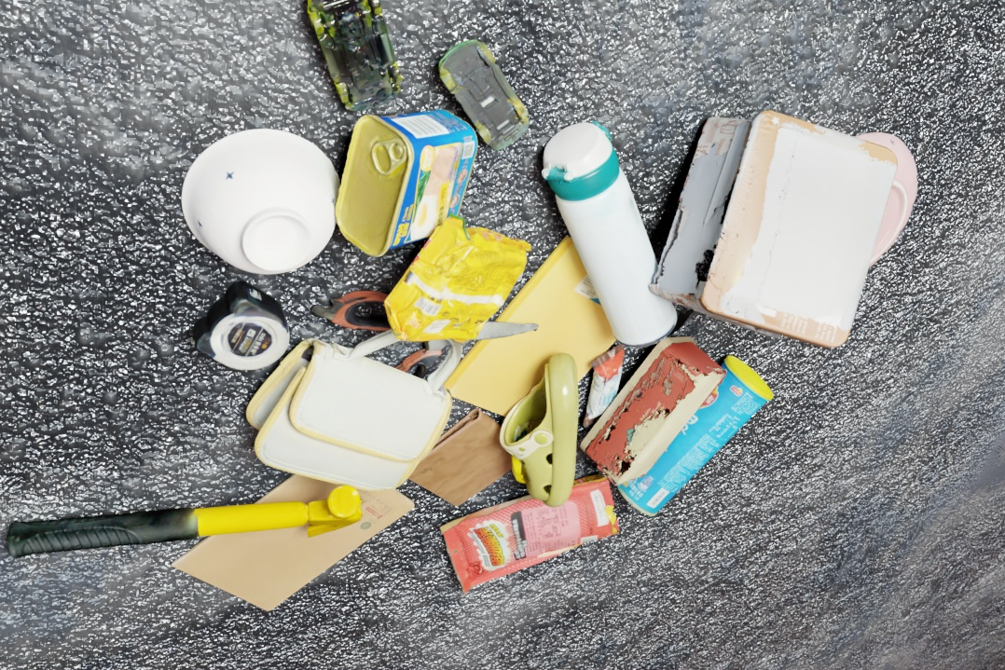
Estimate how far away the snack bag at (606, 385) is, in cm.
93.9
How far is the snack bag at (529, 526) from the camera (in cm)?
103.6
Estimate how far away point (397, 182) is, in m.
0.62
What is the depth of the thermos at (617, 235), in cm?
77.9
